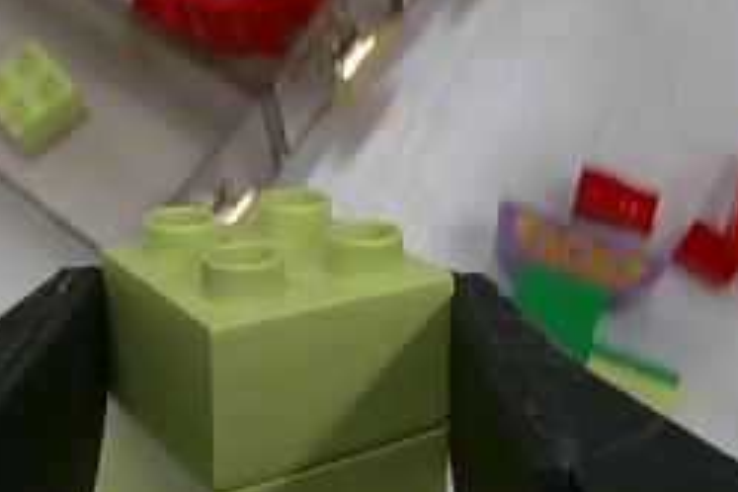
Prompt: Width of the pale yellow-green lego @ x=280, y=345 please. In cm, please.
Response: 4 cm

